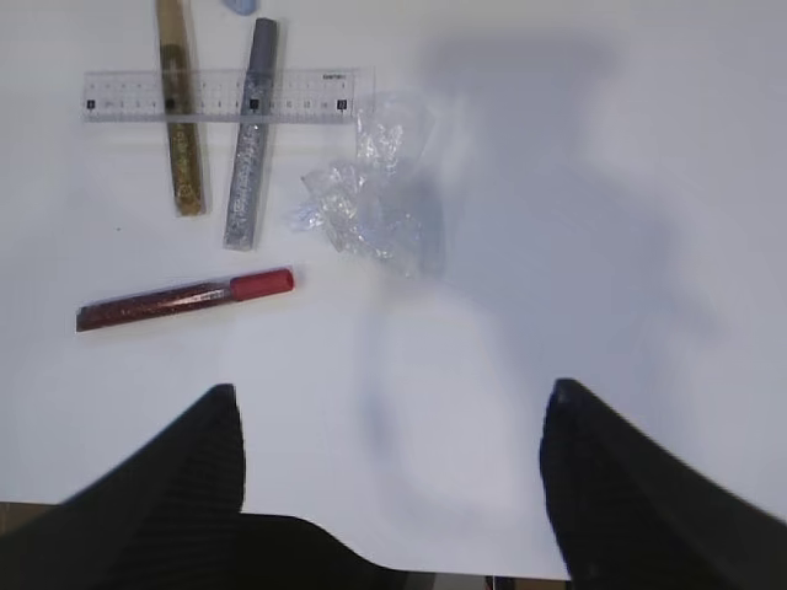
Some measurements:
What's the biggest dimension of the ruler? Around 6.7 in long.
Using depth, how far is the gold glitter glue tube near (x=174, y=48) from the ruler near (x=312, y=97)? 3.5 in or so.
